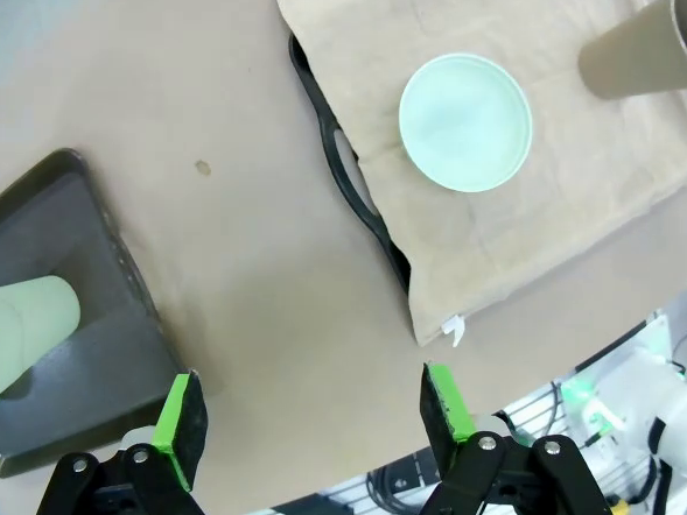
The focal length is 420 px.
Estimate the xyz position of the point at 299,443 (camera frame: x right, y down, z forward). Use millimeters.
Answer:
(-47, 195, 414)

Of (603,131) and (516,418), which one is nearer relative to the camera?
(603,131)

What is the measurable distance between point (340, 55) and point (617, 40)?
0.26 m

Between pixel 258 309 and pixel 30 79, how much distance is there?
356mm

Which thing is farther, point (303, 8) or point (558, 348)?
point (558, 348)

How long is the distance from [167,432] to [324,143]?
27.6 centimetres

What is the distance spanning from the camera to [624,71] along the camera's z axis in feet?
0.97

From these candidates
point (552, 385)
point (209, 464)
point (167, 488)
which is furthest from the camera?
point (552, 385)

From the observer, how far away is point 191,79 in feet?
1.16

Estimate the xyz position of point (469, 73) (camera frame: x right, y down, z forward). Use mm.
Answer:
(104, -153, 318)

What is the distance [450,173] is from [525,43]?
176mm

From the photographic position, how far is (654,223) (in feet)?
1.32

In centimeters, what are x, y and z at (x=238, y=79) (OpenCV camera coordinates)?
(-9.6, -16.2, 35.6)

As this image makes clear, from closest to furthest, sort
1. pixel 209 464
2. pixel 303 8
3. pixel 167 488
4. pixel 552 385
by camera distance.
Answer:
pixel 167 488 < pixel 303 8 < pixel 209 464 < pixel 552 385

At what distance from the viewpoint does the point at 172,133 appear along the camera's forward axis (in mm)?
360

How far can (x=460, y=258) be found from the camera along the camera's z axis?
0.38 m

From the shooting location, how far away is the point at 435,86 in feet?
1.04

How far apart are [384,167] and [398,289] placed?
11.5 centimetres

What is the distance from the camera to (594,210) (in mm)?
379

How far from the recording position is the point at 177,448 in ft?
0.34

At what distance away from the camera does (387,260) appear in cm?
39.0

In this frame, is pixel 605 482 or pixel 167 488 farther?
pixel 605 482

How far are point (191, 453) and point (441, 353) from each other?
1.080ft
